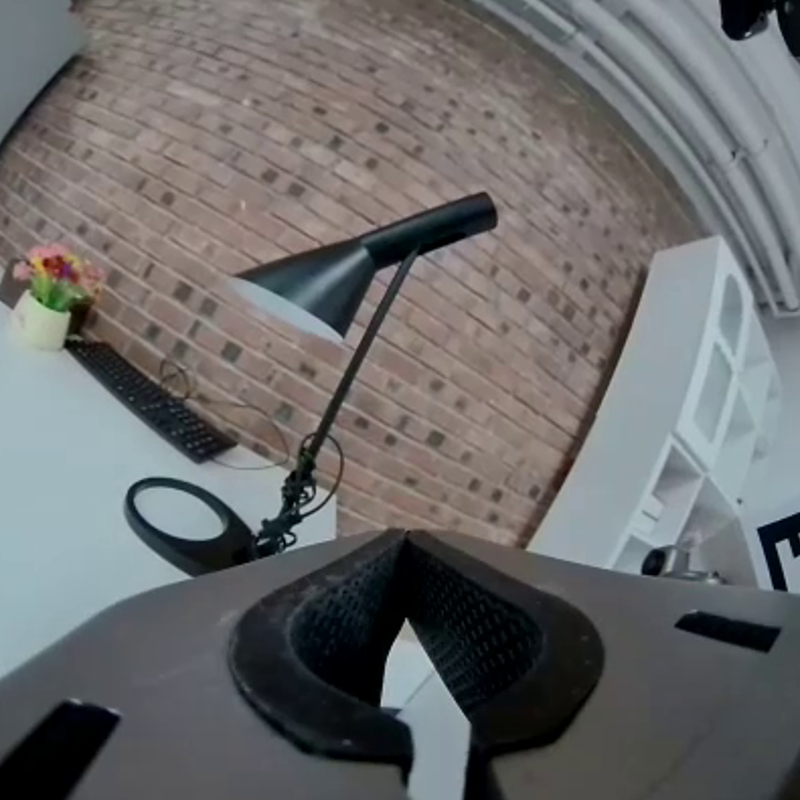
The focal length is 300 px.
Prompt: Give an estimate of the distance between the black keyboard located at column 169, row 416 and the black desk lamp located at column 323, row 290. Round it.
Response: They're about 43 centimetres apart.

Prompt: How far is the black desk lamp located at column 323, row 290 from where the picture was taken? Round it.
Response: About 29 centimetres from the camera.

